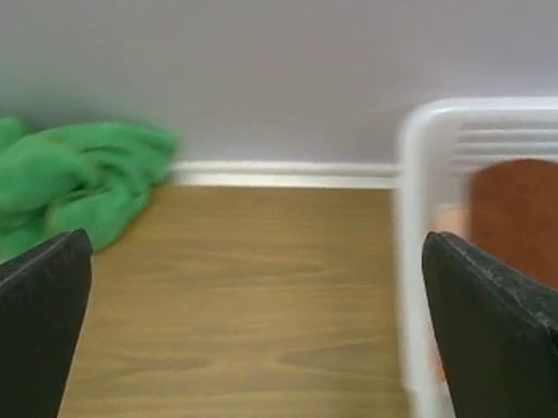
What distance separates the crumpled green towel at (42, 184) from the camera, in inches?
Roughly 18.1 inches
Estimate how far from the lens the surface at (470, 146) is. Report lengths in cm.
Roughly 45.9 centimetres
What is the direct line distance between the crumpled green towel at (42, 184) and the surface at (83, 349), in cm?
Roughly 13.3 centimetres
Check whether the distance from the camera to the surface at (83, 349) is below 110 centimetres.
Yes
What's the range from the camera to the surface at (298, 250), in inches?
Roughly 20.3 inches
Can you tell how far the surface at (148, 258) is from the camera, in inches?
Roughly 20.4 inches
